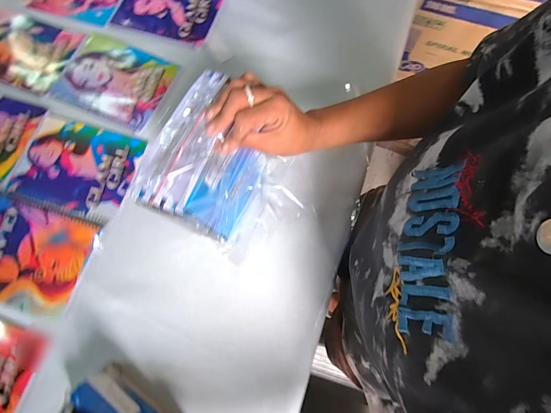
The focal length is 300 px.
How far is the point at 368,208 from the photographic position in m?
0.492

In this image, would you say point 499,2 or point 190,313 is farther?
point 499,2

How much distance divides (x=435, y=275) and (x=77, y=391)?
1.352 feet

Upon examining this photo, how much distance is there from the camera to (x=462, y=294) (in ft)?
0.614

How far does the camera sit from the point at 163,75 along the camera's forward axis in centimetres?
54.3

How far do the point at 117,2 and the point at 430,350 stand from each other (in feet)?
2.454

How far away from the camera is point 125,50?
557mm

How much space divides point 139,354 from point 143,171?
11.33 inches

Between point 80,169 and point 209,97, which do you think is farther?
point 80,169

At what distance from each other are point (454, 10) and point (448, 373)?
30.60 inches

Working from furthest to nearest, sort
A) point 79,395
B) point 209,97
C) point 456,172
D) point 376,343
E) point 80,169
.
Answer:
point 80,169, point 79,395, point 209,97, point 376,343, point 456,172

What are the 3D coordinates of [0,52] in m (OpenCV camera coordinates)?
(-0.524, -0.294, 0.561)

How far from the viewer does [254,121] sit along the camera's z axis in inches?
10.92

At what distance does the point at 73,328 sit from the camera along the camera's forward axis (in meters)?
0.443

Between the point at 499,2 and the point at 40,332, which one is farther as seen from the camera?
the point at 499,2

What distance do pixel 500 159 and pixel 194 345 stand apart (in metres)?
0.425

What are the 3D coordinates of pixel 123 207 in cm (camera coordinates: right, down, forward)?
(-24.2, 0.1, 48.1)

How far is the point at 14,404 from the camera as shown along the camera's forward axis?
1.389 feet

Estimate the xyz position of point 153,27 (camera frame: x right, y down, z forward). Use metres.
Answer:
(-0.233, -0.345, 0.564)

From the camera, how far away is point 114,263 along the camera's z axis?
1.530 feet

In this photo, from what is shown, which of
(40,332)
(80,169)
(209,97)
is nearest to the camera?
(209,97)

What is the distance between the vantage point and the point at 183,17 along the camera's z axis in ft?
1.883

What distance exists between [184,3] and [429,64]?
25.64 inches
